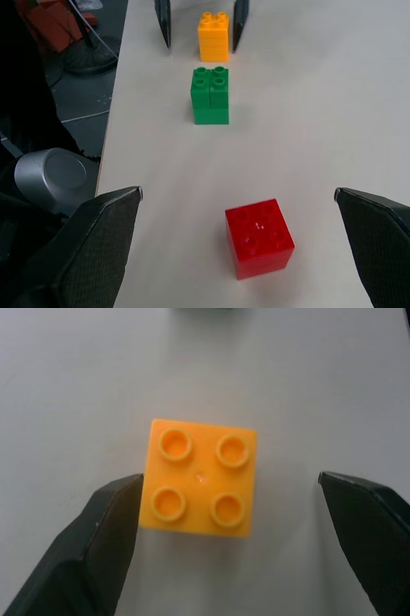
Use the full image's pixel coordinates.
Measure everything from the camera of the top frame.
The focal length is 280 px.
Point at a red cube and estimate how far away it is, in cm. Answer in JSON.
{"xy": [259, 239], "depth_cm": 14.8}
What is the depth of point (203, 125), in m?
0.251
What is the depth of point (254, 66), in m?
0.299
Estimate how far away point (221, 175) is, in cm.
21.8
